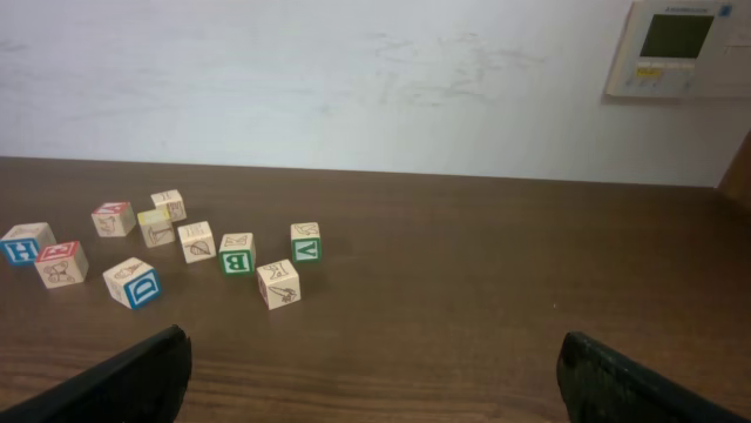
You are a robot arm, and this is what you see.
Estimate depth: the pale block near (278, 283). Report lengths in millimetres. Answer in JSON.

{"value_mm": 337}

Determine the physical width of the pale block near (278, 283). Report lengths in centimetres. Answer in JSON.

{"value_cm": 3.7}

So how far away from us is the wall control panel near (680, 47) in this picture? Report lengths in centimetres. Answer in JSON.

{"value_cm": 52.0}

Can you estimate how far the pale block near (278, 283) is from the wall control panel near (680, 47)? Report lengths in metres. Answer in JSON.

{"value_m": 0.612}

